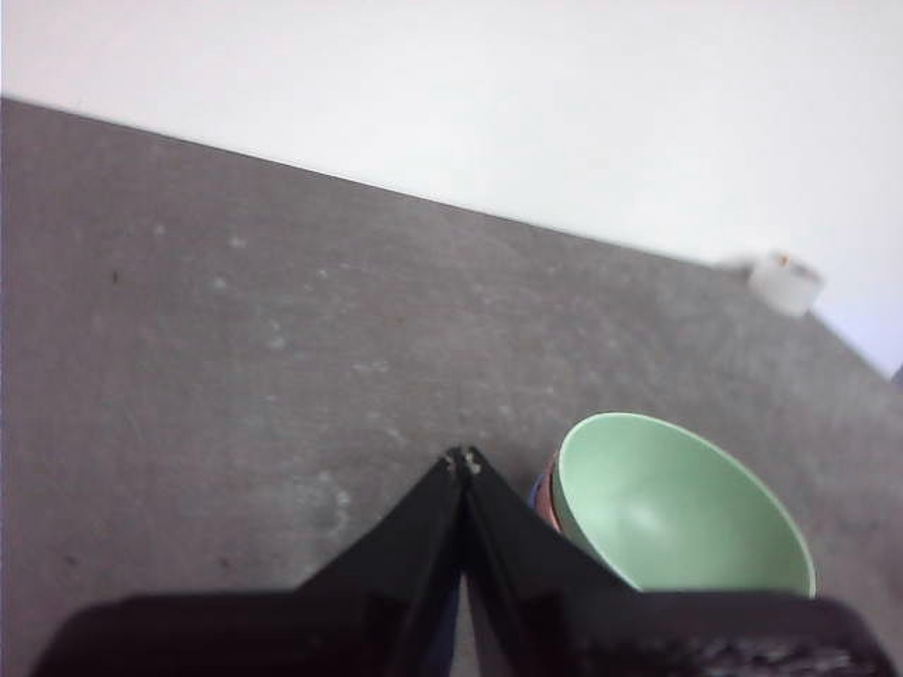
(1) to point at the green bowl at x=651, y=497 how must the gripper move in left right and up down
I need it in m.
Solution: 0.127 right, 0.180 down
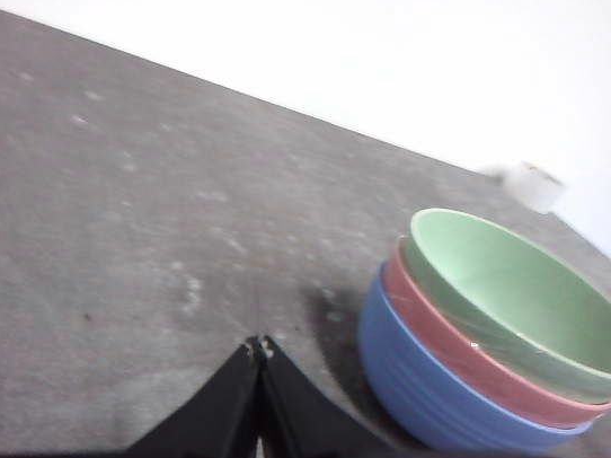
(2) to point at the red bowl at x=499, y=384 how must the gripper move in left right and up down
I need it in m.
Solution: 0.114 right, 0.072 down
